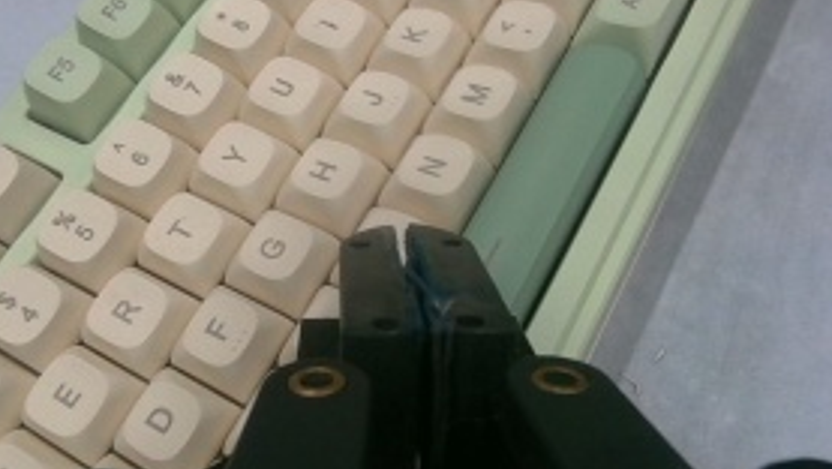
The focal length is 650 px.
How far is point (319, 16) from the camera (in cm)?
14.3
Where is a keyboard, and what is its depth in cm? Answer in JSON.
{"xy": [262, 106], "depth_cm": 13.6}
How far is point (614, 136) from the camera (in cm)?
12.8
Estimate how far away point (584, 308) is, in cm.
12.0
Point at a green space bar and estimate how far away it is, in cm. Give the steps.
Pixel: (542, 193)
Endpoints: (513, 150), (592, 194)
Size in the image = √((592 − 513)² + (194 − 150)²) = 90 px
True size ≈ 1.7 cm
Distance = focal length × true size ÷ size in the image = 650 × 1.7 ÷ 90 = 12.3 cm
